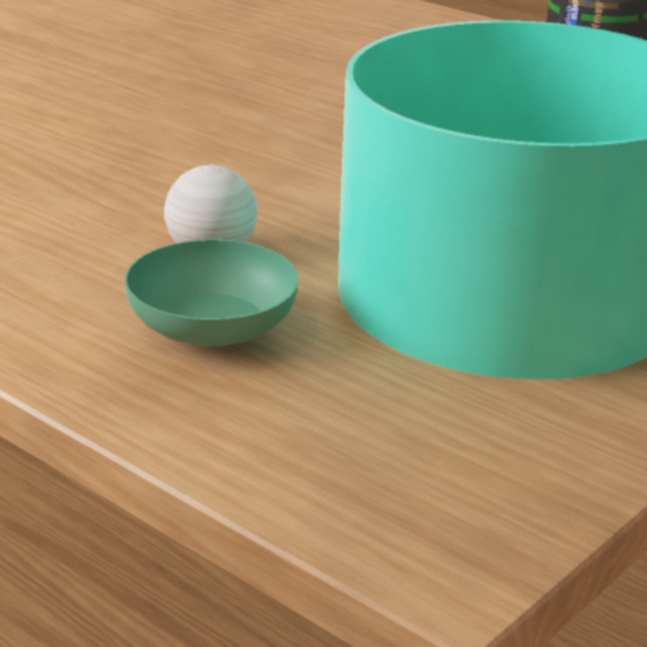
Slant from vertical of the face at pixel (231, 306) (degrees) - 90 deg
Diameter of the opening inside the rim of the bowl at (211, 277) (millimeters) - 94 mm
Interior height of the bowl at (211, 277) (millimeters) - 26 mm
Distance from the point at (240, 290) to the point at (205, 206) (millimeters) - 57 mm
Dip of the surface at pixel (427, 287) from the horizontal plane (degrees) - 89 deg
